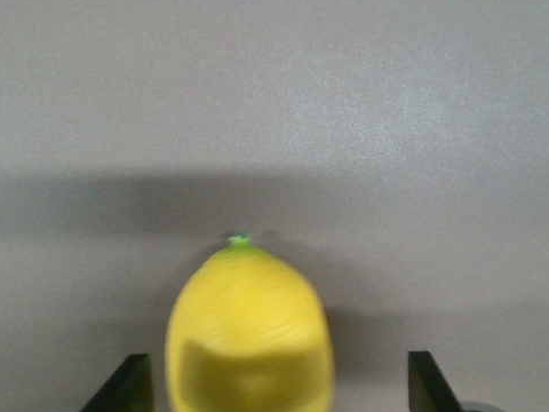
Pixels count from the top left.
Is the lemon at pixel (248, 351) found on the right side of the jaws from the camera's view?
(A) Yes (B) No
(B) No
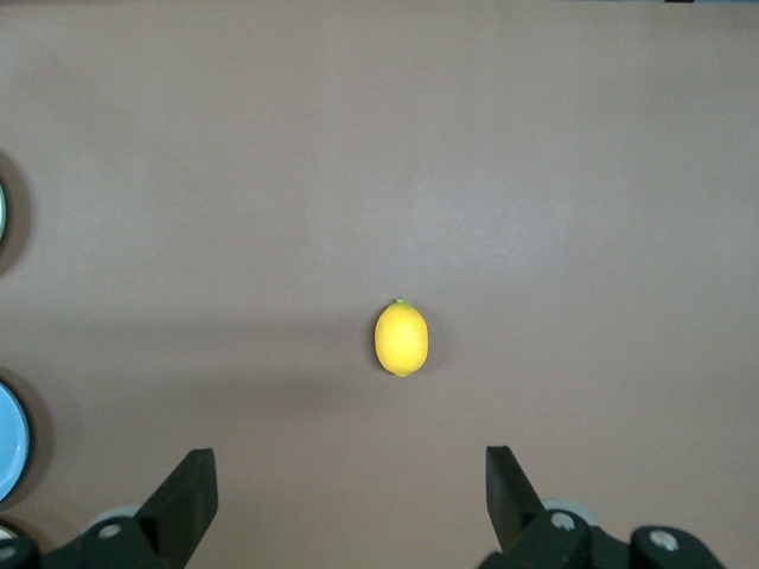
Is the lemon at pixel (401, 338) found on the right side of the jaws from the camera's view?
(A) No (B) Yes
(B) Yes
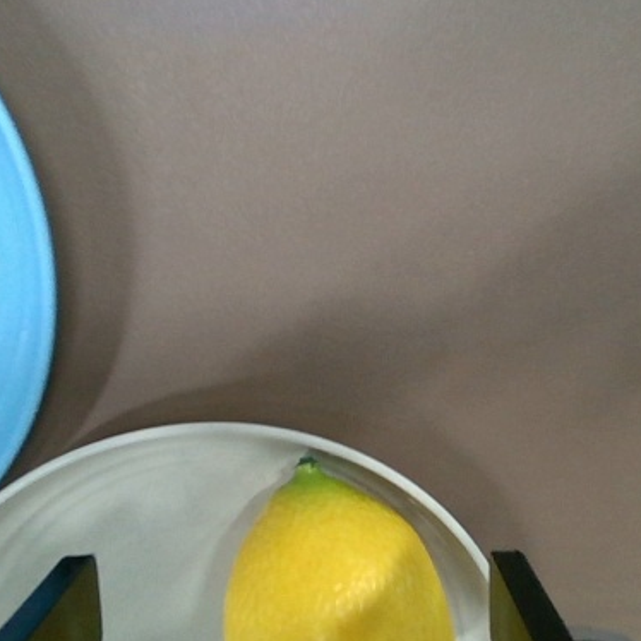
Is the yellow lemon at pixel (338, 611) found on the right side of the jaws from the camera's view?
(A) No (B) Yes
(B) Yes
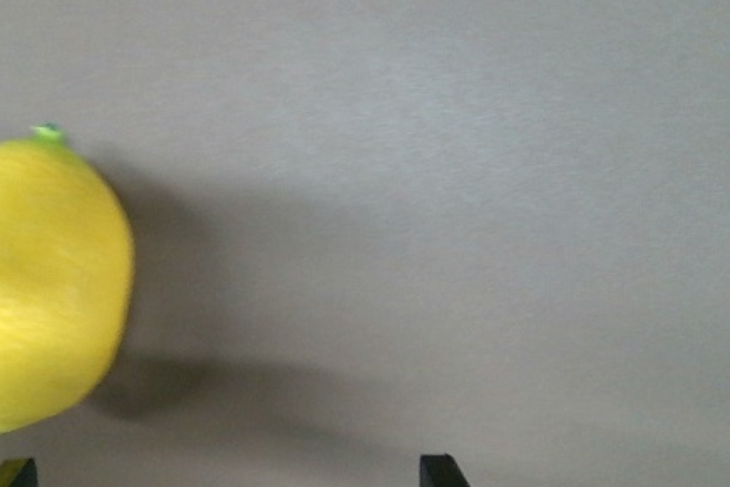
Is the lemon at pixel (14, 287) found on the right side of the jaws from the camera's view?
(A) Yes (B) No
(B) No
